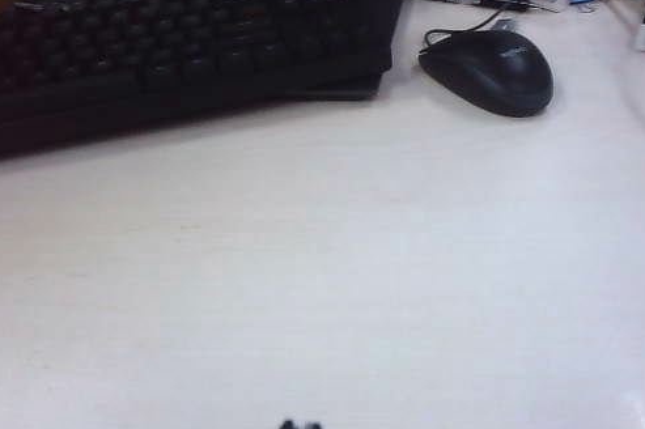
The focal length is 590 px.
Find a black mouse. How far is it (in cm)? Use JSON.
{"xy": [492, 67], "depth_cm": 39.3}
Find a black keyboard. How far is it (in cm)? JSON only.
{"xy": [79, 69], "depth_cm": 38.4}
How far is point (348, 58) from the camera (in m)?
0.401
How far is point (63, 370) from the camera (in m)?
0.252
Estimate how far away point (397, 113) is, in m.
0.407
